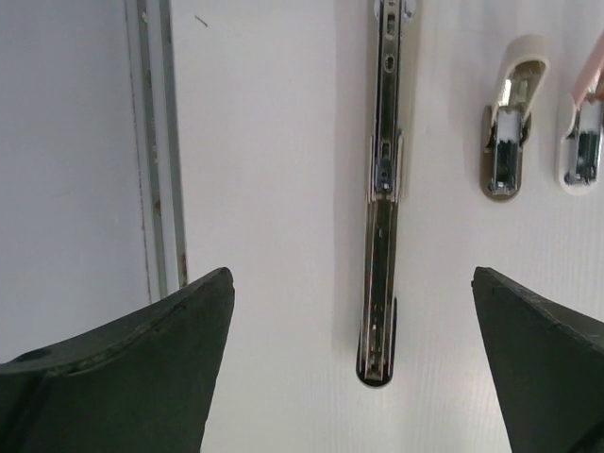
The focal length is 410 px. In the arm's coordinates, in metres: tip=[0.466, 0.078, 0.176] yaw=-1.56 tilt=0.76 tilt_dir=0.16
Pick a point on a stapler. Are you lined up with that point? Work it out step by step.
Stapler: pixel (382, 189)
Spot straight below the gripper: (384, 227)
Offset right in the picture ≈ -0.001 m
Offset up in the picture ≈ 0.027 m
Picture right, in the arm's axes = (cos(yaw), sin(yaw)) = (cos(-1.56), sin(-1.56)) = (0.011, -1.000)
Picture up, in the arm's axes = (-sin(yaw), cos(yaw)) = (1.000, 0.011)
Move = offset right · picture right + offset up · picture up = -0.001 · (0.011, -1.000) + 0.027 · (1.000, 0.011) = (0.027, 0.001) m
Target = tip + move = (0.466, 0.078) + (0.027, 0.001) = (0.493, 0.079) m
Distance to move = √(0.027² + 0.001²) = 0.027 m
Lined up (within 0.02 m)? 0.027 ≥ 0.02, so no
